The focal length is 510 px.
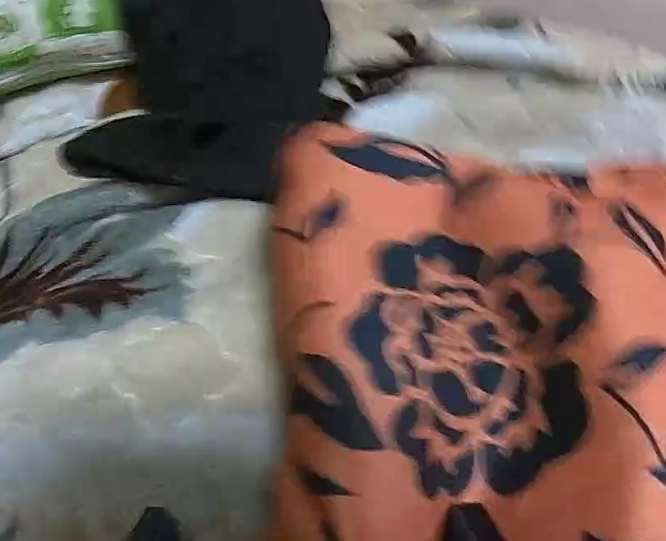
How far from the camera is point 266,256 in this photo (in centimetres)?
18.4

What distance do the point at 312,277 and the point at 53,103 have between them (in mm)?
247

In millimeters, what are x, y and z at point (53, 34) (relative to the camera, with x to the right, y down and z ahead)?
(-157, -149, 244)

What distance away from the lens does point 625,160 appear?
235 millimetres

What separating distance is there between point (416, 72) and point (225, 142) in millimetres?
134

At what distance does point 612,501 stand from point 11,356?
177 mm

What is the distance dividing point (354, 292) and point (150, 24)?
210 mm

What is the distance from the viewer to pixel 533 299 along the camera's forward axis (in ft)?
0.392

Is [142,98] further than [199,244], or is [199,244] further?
[142,98]

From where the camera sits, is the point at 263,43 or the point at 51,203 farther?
the point at 263,43

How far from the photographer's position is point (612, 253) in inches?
4.89

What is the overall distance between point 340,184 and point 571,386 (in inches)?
3.53

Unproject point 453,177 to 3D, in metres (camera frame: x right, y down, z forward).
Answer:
(0.038, -0.031, 0.158)

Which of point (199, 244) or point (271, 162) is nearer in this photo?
point (199, 244)

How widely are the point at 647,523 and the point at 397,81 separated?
0.262 metres

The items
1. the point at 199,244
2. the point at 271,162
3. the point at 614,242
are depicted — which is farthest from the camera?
the point at 271,162

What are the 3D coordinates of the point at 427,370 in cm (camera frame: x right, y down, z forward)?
(2.1, 2.2, 11.1)

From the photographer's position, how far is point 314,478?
0.097 m

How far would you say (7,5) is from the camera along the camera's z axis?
8.89 inches

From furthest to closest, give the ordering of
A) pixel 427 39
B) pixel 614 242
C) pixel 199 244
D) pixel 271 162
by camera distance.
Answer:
pixel 427 39 > pixel 271 162 > pixel 199 244 > pixel 614 242

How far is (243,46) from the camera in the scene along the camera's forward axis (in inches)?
9.75

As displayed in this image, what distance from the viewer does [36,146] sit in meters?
0.249

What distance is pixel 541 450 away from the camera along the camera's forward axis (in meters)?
0.098
